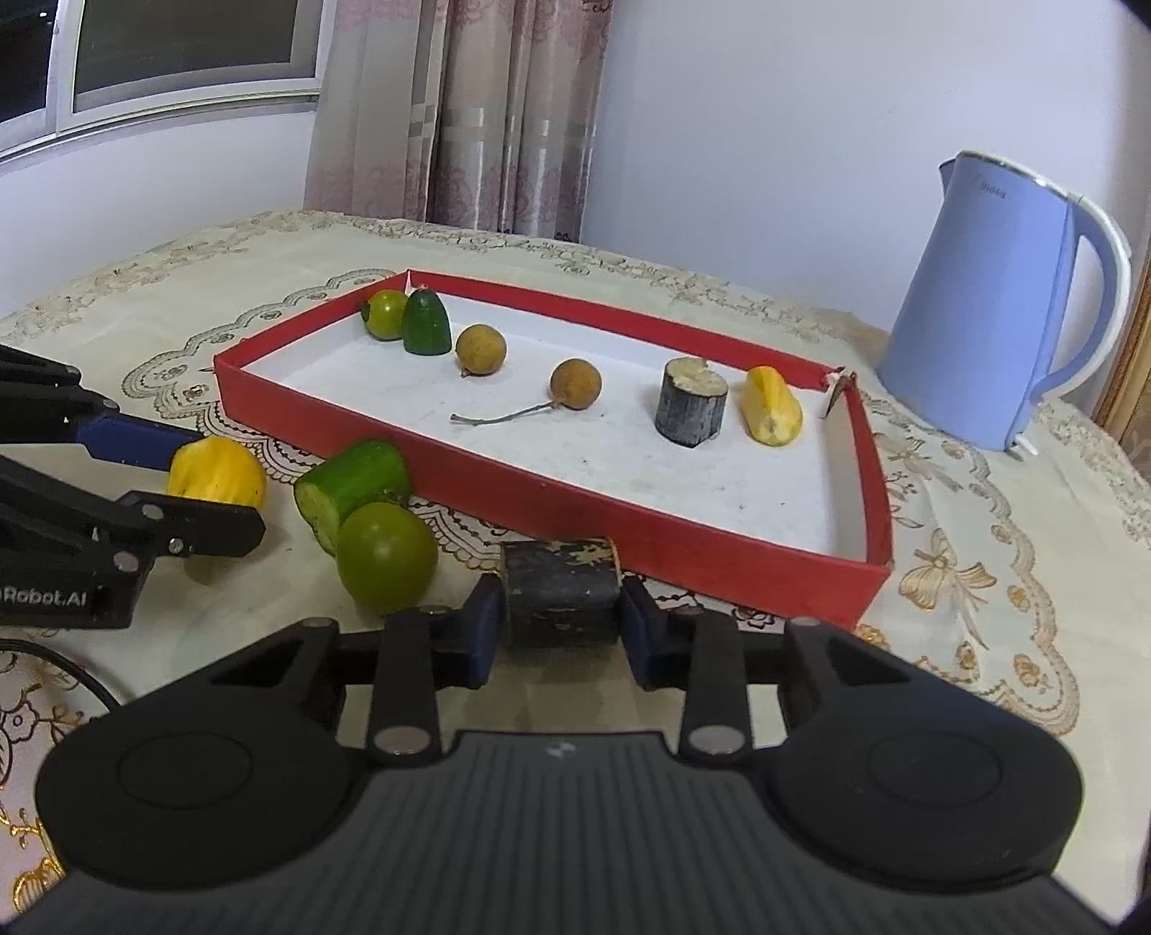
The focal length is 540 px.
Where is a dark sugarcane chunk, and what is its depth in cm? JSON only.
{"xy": [693, 394], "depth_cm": 26.2}
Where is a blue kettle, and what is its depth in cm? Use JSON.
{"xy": [972, 342], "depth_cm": 32.3}
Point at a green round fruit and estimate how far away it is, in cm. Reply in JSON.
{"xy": [385, 550], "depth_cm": 16.0}
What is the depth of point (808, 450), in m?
0.285
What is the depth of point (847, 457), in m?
0.258
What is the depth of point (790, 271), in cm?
107.4
